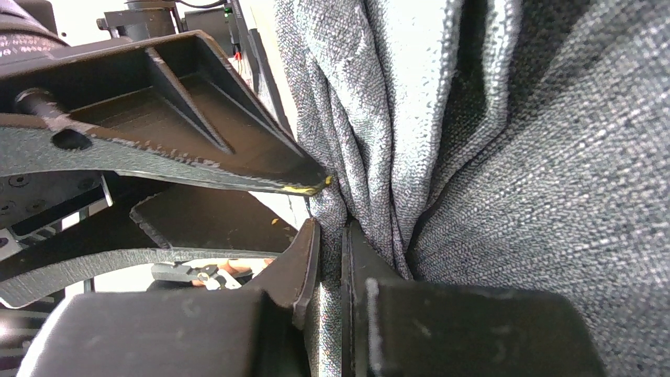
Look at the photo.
Please compute the straight-line distance between point <540, 67> and the napkin at pixel <511, 196>. A rough figure will do. Don't use digits. thirty-three millimetres
If I'm looking through this camera, how far away is the napkin at pixel <511, 196>? A rough figure will do. Don't use digits. ninety millimetres
Any idea how far point <235, 17> is from point <331, 112>? A rough figure will do. Don't use digits. three hundred seventy-six millimetres
distance camera point <510, 221>
A rough figure will do. Don't use digits. ninety-two millimetres
Report the depth value at point <66, 92>. A rough figure will do. Don't use digits. one hundred nine millimetres
What's the z-distance of point <424, 51> from the camera? A rough figure will do. Don't use digits. ninety millimetres
